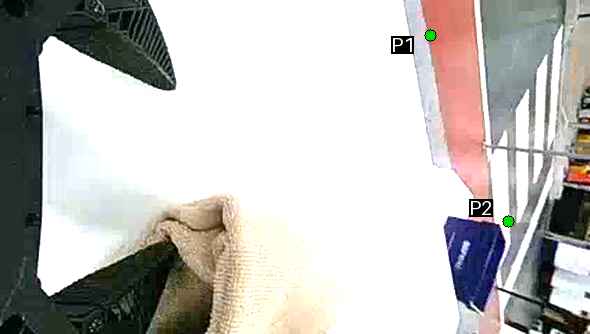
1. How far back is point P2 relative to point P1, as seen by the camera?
219 centimeters
